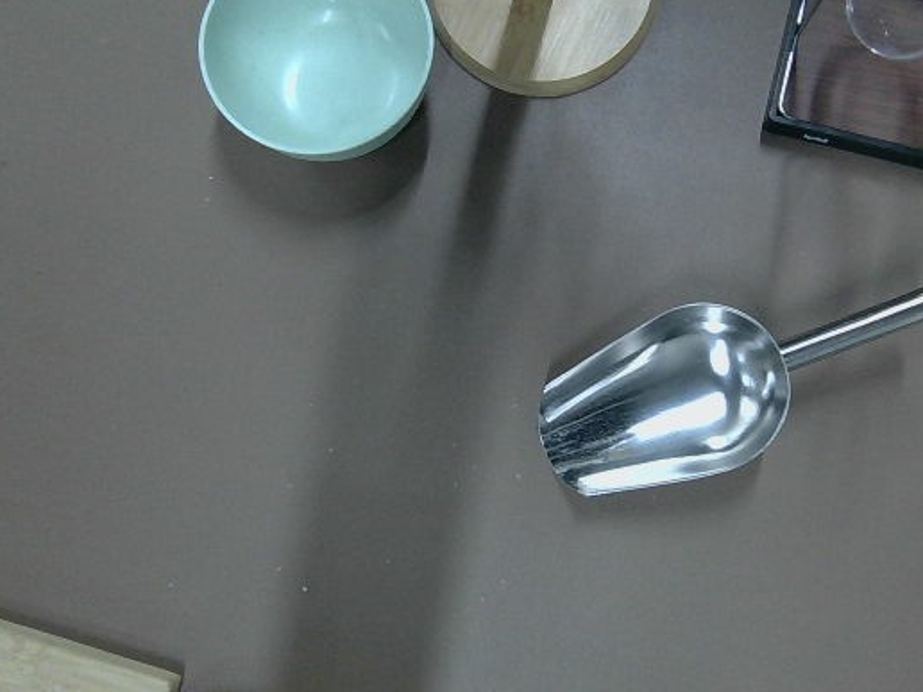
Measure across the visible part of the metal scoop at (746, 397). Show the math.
Real span ≈ 8.5 cm
Endpoints: (727, 307), (758, 452)
Span in the image = √((758 − 727)² + (452 − 307)²) = 148 px
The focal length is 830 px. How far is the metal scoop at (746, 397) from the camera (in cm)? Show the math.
Distance = focal length × real span ÷ span in the image = 830 × 8.5 ÷ 148 = 47.7 cm
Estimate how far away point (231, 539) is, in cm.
49.4
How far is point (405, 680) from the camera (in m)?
0.486
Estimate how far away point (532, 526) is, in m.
0.497
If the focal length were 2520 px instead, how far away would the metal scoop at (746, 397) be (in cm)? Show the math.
Distance = focal length × real span ÷ span in the image = 2520 × 8.5 ÷ 148 = 144.7 cm
